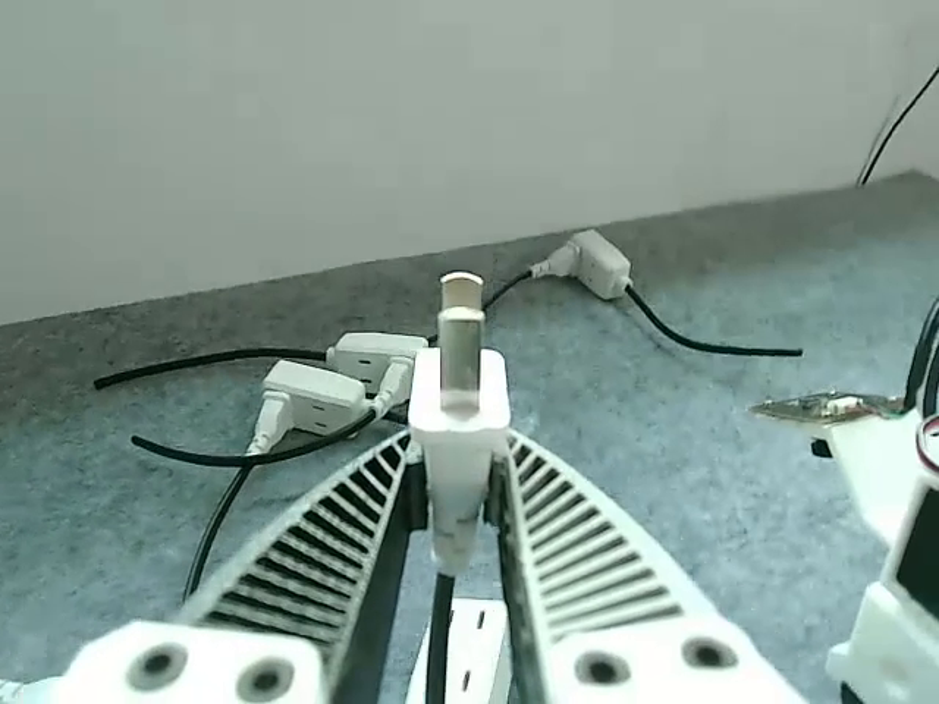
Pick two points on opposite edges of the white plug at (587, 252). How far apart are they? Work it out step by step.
Physical size ≈ 3.7 cm
Endpoints: (579, 279), (594, 230)
Apparent size = sqrt((594 - 579)^2 + (279 - 230)^2) = 51 px
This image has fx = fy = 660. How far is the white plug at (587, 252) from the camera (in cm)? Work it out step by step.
Depth = focal length * physical size / apparent size = 660 * 3.7 / 51 = 47.9 cm
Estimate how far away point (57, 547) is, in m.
0.287
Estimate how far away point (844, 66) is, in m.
0.530
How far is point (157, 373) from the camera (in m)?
0.391
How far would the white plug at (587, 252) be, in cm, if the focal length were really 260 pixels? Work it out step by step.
Depth = focal length * physical size / apparent size = 260 * 3.7 / 51 = 18.9 cm
